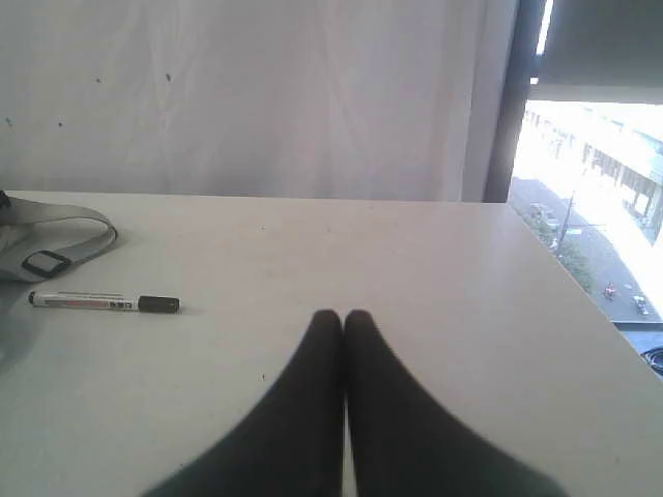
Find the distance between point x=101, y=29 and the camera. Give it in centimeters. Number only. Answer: 70.8
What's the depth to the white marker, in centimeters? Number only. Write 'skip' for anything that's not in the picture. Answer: 49.7
